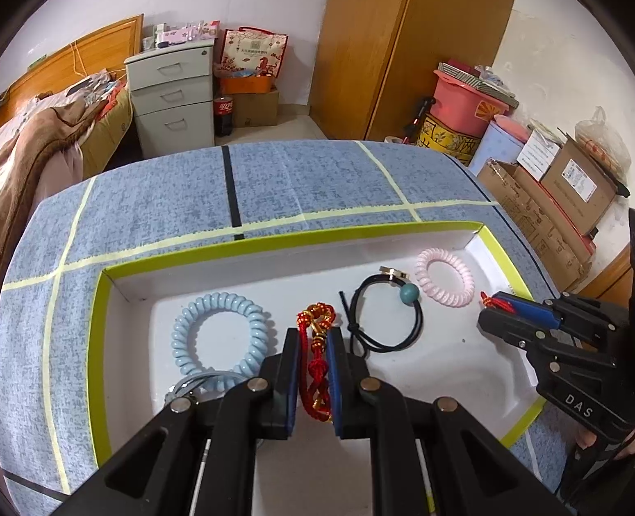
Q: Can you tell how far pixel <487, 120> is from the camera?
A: Roughly 0.723 metres
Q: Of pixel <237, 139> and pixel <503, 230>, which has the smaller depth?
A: Pixel <503, 230>
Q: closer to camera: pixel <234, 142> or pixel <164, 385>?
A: Pixel <164, 385>
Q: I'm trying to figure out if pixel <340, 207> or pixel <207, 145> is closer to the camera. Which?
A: Pixel <340, 207>
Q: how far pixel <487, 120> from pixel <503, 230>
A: Roughly 0.836 metres
